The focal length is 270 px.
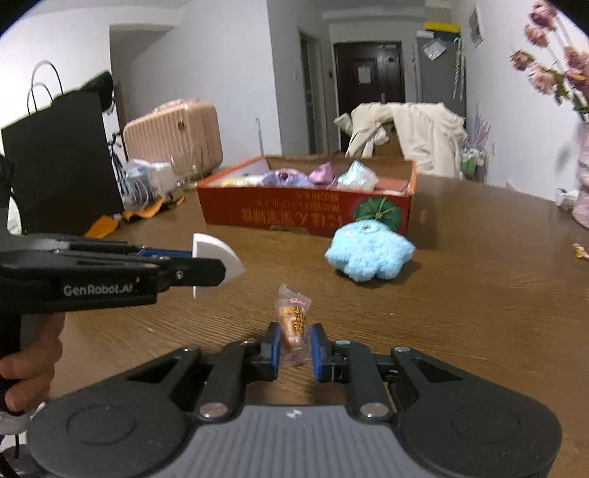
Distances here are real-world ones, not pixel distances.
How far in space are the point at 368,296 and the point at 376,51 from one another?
492.1cm

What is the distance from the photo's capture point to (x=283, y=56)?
8.009 feet

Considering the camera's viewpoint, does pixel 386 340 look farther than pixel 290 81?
No

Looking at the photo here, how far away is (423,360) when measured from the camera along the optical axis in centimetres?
8.3

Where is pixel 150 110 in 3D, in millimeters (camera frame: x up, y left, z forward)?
(2275, 2115, 3111)

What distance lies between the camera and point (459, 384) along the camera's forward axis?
61 millimetres

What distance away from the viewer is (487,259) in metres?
0.29

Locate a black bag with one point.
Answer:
(59, 161)

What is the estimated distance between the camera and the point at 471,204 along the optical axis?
0.45 m

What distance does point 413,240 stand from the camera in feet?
1.14

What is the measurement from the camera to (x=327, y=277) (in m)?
0.30

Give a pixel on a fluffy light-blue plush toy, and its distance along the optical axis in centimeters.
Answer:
(368, 253), 27.4 centimeters

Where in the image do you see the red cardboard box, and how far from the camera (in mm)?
(306, 214), 364 mm

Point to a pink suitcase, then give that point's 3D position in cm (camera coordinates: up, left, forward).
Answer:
(173, 135), at (37.6, 35.3, 67.2)

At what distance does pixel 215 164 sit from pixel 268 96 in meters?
2.30

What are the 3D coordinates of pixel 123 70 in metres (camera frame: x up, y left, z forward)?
(3.074, 2.711, 2.824)

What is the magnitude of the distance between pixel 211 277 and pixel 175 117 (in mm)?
712

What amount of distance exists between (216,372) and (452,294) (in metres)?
0.25

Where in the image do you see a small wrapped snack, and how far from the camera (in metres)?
[293, 318], 0.148 metres

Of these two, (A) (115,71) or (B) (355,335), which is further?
(A) (115,71)

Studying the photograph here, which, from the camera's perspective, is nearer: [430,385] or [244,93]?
[430,385]

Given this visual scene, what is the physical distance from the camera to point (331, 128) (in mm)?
4196
